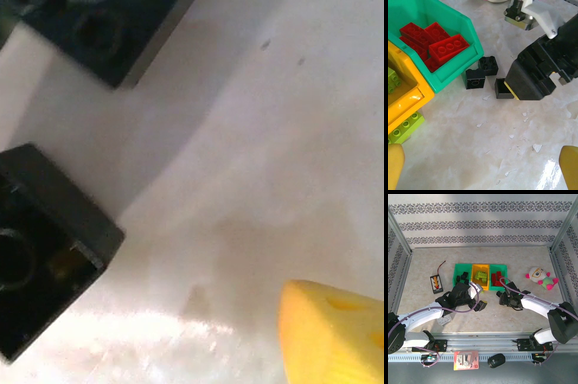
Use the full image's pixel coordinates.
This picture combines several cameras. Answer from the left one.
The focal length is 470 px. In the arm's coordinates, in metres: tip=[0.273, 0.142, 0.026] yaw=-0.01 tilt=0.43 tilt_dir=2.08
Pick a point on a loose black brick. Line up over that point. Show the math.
Loose black brick: at (17, 248)
Spot straight below the gripper: (151, 268)
Gap right in the picture: about -0.024 m
Gap up in the picture: about 0.010 m
Picture right, in the arm's axes = (cos(yaw), sin(yaw)) = (cos(-0.01), sin(-0.01)) = (1.000, -0.010)
Picture up, in the arm's axes = (-sin(yaw), cos(yaw)) = (0.010, 1.000)
Move = gap right * picture right + gap up * picture up = -0.024 * (1.000, -0.010) + 0.010 * (0.010, 1.000) = (-0.024, 0.010) m
Target = tip + move = (0.273, 0.142) + (-0.024, 0.010) = (0.249, 0.152) m
Distance to move = sqrt((-0.024)^2 + 0.010^2) = 0.026 m
Lined up before moving (within 0.02 m)? 0.026 >= 0.02, so no
